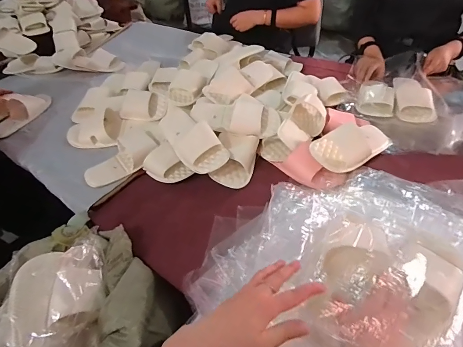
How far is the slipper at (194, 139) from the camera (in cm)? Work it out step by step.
Edges: (169, 104), (219, 168)
Physical size across the view ≈ 20.5 cm
Apparent size = √((219 - 169)² + (168 - 104)²) = 81 px
Focal length ≈ 330 px
Depth = focal length × physical size / apparent size = 330 × 20.5 / 81 = 83.5 cm
